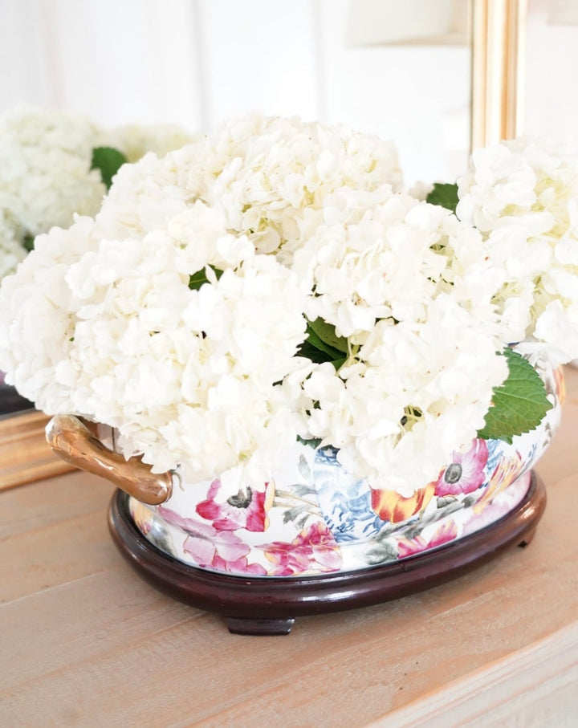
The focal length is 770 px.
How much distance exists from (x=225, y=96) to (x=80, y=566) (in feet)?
1.96

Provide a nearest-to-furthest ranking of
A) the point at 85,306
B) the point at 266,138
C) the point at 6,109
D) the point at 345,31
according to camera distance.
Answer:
1. the point at 85,306
2. the point at 266,138
3. the point at 6,109
4. the point at 345,31

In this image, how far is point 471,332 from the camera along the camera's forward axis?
18.9 inches

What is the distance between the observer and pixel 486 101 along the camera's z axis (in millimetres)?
1184

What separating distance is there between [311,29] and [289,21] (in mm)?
42

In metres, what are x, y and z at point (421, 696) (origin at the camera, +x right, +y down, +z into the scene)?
(0.09, 0.23, 0.53)

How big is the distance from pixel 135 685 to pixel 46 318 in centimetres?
27

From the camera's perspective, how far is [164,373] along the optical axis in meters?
0.44

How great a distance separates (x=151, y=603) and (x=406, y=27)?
0.88 metres

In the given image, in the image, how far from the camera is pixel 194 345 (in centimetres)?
45

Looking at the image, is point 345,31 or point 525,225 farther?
point 345,31

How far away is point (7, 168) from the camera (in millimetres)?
874

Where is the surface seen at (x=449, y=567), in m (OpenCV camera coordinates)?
(0.13, 0.16, 0.62)

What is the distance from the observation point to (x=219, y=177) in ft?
1.90

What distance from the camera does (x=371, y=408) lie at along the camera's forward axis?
18.7 inches

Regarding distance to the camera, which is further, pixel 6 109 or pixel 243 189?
pixel 6 109

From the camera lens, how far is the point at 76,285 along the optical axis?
481 mm

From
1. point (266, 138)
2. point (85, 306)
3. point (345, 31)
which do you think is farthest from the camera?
point (345, 31)

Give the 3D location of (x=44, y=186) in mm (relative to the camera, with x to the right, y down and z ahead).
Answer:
(-279, -202, 882)

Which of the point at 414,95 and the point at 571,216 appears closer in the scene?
the point at 571,216

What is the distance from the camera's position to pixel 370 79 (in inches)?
43.6

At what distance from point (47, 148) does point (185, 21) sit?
232 millimetres

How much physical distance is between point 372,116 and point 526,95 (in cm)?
26
